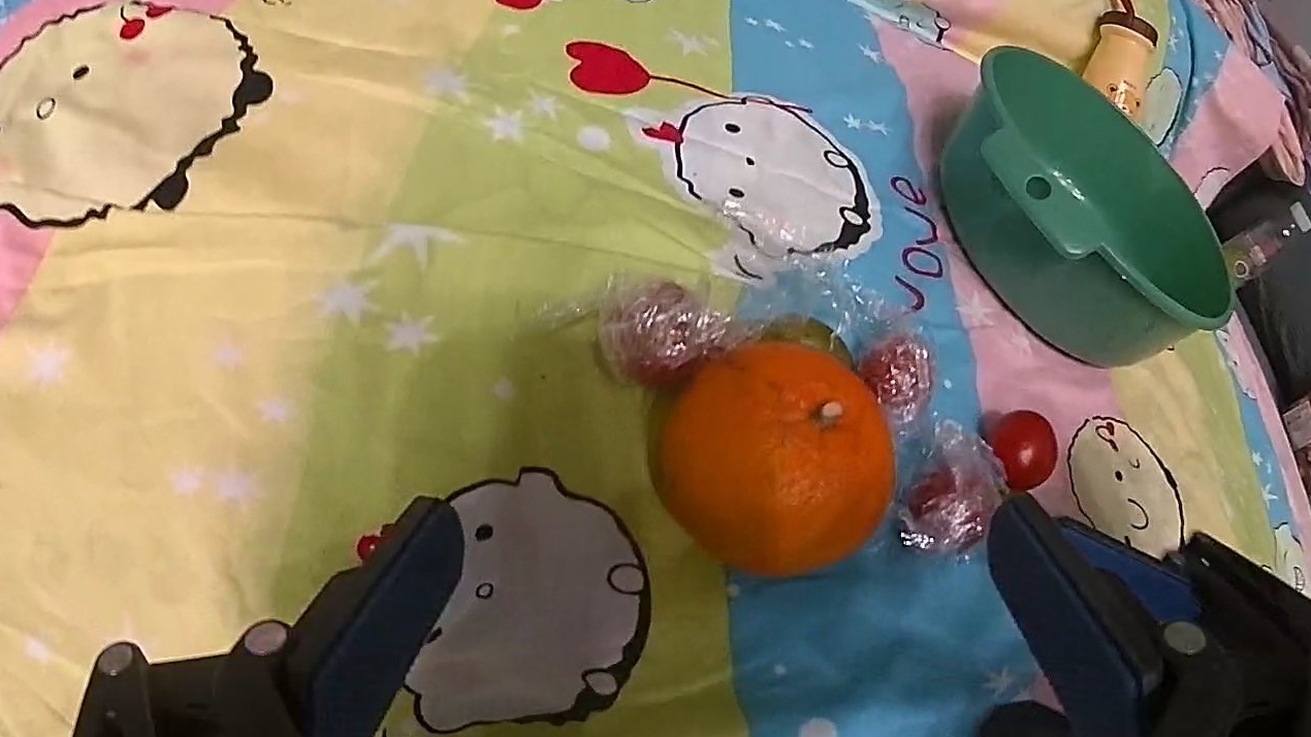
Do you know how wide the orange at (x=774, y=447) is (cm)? Looks like 6.1 centimeters.
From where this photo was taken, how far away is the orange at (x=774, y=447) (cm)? I'd say 14.8 centimeters.
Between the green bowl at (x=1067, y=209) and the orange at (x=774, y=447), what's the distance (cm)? Approximately 18.3 centimeters.
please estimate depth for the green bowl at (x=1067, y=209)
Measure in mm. 243 millimeters or so.
